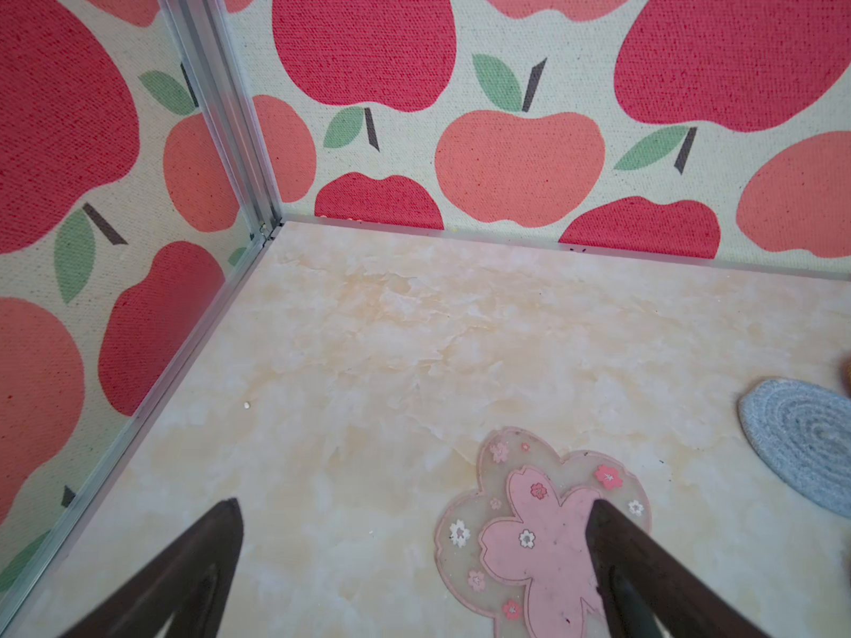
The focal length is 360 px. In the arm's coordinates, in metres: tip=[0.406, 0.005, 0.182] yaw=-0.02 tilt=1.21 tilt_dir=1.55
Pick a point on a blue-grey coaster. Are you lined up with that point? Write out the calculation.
Blue-grey coaster: at (819, 439)
Where the gripper would land if lowered straight down: (413, 598)
Offset right in the picture ≈ 0.314 m
Offset up in the picture ≈ 0.091 m
Picture right, in the arm's axes = (cos(yaw), sin(yaw)) = (cos(-0.02), sin(-0.02)) = (1.000, -0.020)
Picture up, in the arm's axes = (-sin(yaw), cos(yaw)) = (0.020, 1.000)
Move = offset right · picture right + offset up · picture up = 0.314 · (1.000, -0.020) + 0.091 · (0.020, 1.000) = (0.316, 0.085) m
Goal = tip + move = (0.406, 0.005) + (0.316, 0.085) = (0.722, 0.090) m
Distance to move = √(0.316² + 0.085²) = 0.327 m
Lined up (within 0.02 m)? 0.327 ≥ 0.02, so no
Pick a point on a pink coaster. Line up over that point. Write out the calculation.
Pink coaster: at (510, 546)
Where the gripper would land if lowered straight down: (413, 598)
Offset right in the picture ≈ 0.064 m
Offset up in the picture ≈ 0.026 m
Picture right, in the arm's axes = (cos(yaw), sin(yaw)) = (cos(-0.02), sin(-0.02)) = (1.000, -0.020)
Picture up, in the arm's axes = (-sin(yaw), cos(yaw)) = (0.020, 1.000)
Move = offset right · picture right + offset up · picture up = 0.064 · (1.000, -0.020) + 0.026 · (0.020, 1.000) = (0.065, 0.025) m
Goal = tip + move = (0.406, 0.005) + (0.065, 0.025) = (0.471, 0.030) m
Distance to move = √(0.065² + 0.025²) = 0.070 m
Already lined up (within 0.02 m)? 0.070 ≥ 0.02, so no
